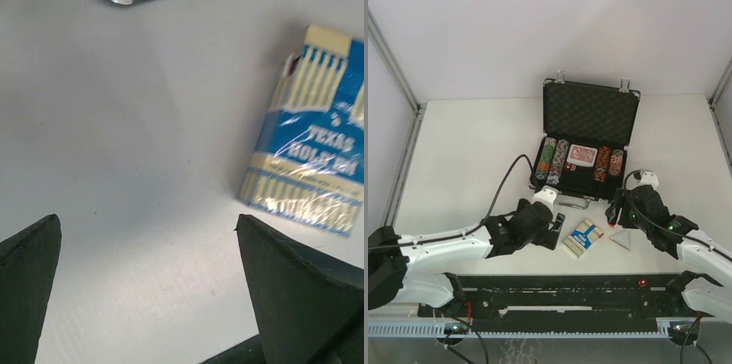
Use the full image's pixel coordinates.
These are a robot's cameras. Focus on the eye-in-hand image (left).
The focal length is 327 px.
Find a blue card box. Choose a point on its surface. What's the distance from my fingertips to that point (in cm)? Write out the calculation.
Where the fingertips would meet: pixel (149, 222), depth ~ 14.9 cm
Blue card box: pixel (326, 145), depth ~ 18.5 cm
Forward = object depth - fingertip depth = 18.5 - 14.9 = 3.6 cm
Right of the fingertips ~ 10.1 cm
Down from the fingertips ~ -3.9 cm
Total distance = sqrt(forward**2 + right**2 + down**2) = sqrt(3.6**2 + 10.1**2 + (-3.9)**2) = 11.4 cm
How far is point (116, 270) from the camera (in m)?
0.206
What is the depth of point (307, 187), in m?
0.188
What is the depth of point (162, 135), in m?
0.199
